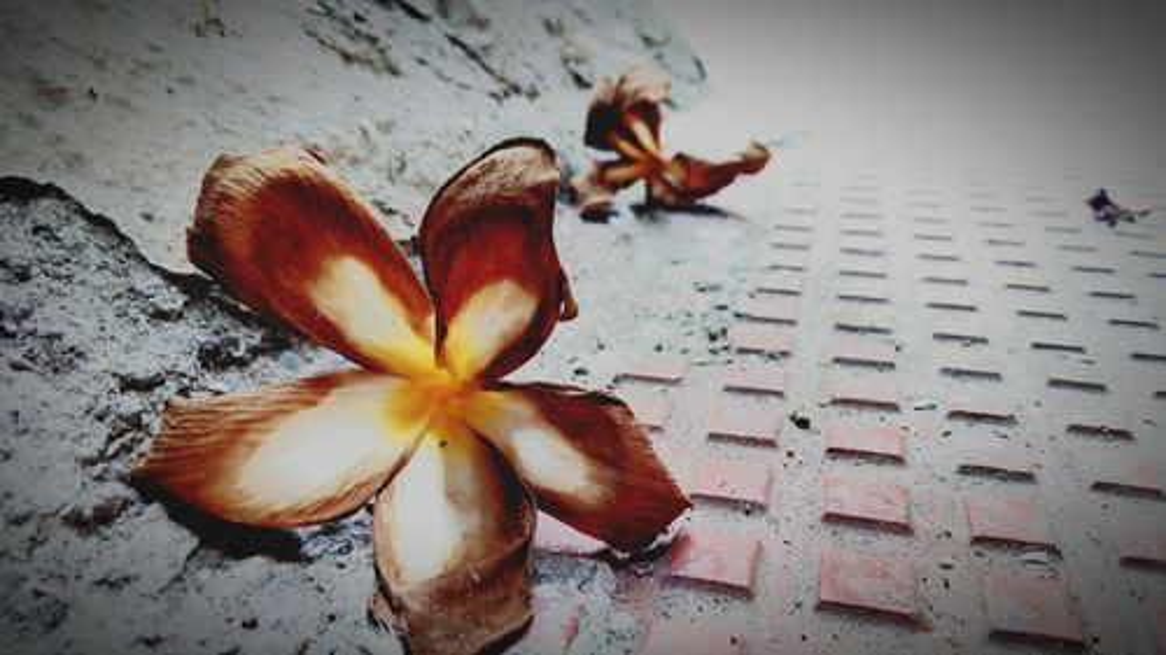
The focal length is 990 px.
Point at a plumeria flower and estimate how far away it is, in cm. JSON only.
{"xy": [644, 152], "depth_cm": 25.8}
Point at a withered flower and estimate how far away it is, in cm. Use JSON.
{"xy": [411, 388], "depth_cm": 12.7}
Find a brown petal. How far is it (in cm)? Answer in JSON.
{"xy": [288, 448], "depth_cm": 11.7}
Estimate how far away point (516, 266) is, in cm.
12.2
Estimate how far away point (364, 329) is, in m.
0.126
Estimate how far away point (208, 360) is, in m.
0.141
